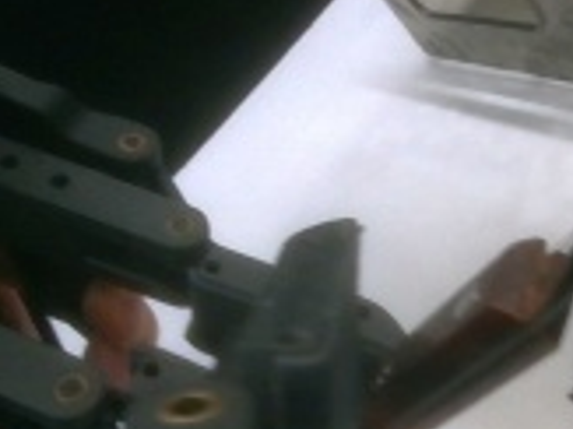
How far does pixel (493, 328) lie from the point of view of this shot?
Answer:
Around 0.085 metres.
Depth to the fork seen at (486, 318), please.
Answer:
Around 0.085 metres.
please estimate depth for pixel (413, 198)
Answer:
Around 0.318 metres.
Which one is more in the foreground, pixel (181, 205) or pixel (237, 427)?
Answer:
Pixel (237, 427).
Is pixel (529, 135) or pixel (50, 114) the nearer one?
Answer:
Pixel (50, 114).
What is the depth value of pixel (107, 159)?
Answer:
Around 0.151 metres.
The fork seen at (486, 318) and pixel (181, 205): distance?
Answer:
Around 0.074 metres.
